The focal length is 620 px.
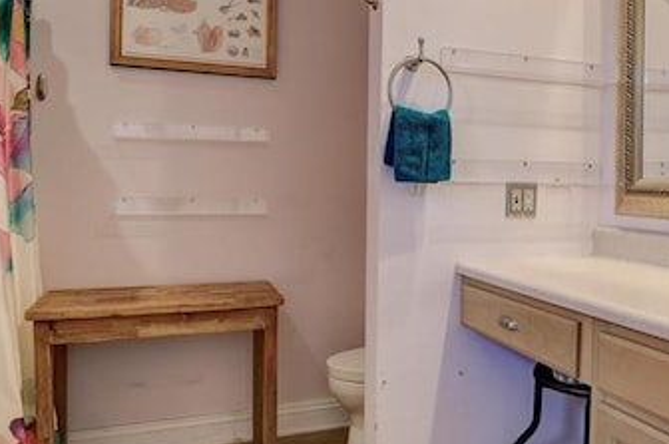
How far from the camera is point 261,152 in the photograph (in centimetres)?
266

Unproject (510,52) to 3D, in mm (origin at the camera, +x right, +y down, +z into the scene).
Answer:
(541, -517, 1823)

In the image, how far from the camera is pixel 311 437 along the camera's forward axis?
2726mm

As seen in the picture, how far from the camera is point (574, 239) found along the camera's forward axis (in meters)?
1.93

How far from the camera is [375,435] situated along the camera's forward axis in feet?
6.00

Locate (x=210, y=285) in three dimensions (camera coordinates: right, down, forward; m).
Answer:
(-0.49, 0.25, 2.57)

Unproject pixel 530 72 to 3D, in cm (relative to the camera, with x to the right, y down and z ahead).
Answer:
(61, -46, 185)

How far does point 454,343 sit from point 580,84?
0.91 m

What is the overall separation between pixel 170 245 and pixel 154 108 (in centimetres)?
55

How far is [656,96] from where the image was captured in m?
1.76

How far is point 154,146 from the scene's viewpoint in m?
2.55

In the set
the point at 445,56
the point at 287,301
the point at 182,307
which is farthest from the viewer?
the point at 287,301

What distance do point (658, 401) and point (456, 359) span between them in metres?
0.81

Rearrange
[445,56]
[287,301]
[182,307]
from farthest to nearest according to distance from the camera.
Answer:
[287,301]
[182,307]
[445,56]

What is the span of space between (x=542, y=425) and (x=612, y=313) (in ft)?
3.04

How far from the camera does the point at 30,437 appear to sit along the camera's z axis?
2.19m

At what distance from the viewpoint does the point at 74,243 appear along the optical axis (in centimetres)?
251

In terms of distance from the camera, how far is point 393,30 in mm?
1726

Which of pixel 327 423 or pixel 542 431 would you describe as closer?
pixel 542 431

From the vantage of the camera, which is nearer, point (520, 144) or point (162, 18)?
point (520, 144)

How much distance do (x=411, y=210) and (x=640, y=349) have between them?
80 centimetres

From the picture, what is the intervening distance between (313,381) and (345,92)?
1.28 m

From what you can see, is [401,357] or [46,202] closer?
[401,357]
